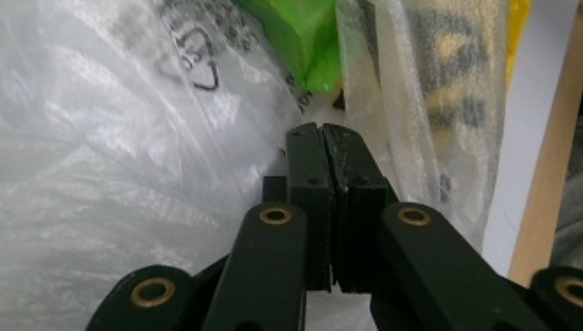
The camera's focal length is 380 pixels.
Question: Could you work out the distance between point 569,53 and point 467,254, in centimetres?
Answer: about 26.4 cm

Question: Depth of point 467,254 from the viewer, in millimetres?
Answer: about 61 mm

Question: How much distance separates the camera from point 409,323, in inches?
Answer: about 2.6 in

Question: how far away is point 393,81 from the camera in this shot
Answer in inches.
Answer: about 4.4 in

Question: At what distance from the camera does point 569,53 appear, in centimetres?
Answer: about 25.5 cm

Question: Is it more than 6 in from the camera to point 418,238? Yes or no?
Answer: no

